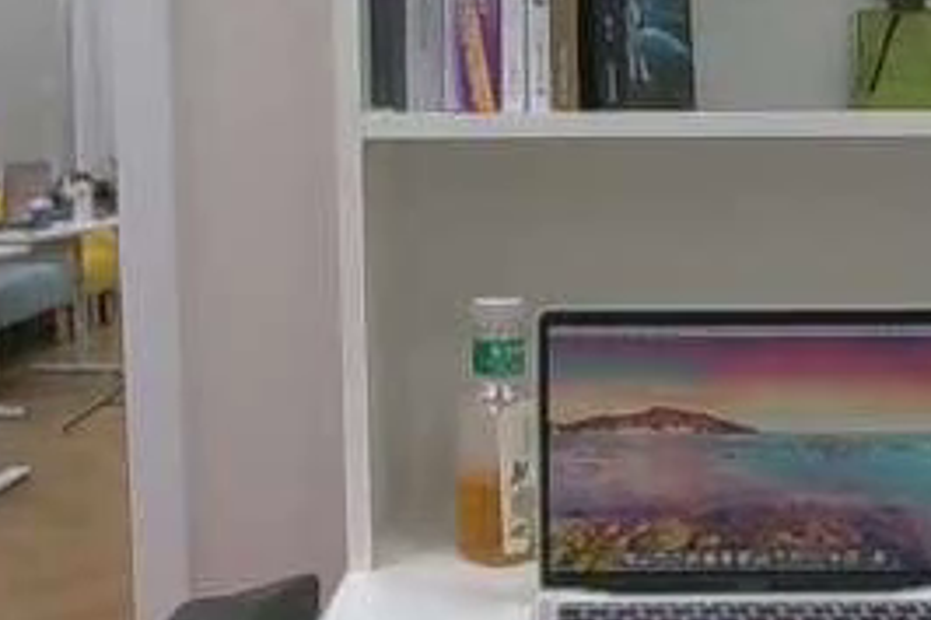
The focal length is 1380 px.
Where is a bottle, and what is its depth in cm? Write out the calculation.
Location: (491, 415)
Endpoints: (497, 299), (497, 565)
Size in the image = 565 - 299 = 266 px
Actual size ~ 20.3 cm
Depth = focal length * actual size / size in the image = 1380 * 20.3 / 266 = 105.3 cm
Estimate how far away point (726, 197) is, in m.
1.248
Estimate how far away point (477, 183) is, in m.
1.248
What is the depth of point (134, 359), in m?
1.258
